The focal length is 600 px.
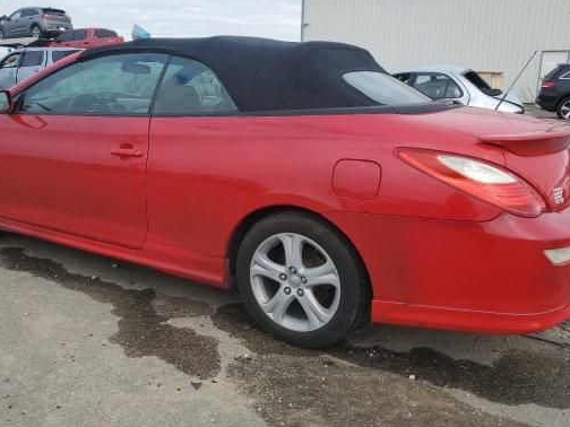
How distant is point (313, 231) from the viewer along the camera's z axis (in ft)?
8.91

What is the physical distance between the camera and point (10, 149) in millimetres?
3824

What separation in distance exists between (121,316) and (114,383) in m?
0.72

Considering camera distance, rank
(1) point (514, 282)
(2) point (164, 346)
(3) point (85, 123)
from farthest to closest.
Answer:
(3) point (85, 123)
(2) point (164, 346)
(1) point (514, 282)

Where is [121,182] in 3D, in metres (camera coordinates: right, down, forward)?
(-0.90, -0.17, 3.30)

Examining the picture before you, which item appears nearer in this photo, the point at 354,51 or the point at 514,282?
the point at 514,282

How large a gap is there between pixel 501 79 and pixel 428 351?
2285 cm

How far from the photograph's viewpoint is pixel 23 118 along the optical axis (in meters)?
3.83

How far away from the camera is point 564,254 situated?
8.08 feet

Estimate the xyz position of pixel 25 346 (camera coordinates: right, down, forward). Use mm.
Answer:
(-1253, 642, 2858)

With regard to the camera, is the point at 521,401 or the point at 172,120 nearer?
the point at 521,401

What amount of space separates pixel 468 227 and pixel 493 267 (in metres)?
0.18

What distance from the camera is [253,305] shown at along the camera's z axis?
3.03 metres

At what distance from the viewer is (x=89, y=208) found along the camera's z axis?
11.5 ft

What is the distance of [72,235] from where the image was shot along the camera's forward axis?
3663 millimetres

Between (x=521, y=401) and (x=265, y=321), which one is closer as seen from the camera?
(x=521, y=401)

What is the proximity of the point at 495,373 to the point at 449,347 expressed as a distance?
293mm

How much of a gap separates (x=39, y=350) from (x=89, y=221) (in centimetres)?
93

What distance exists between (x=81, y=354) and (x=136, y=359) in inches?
10.7

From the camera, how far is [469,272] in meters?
2.46

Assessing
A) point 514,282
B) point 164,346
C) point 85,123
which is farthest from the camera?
point 85,123

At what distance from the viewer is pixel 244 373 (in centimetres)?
270

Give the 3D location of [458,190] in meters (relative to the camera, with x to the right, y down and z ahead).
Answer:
(0.68, -0.09, 2.41)
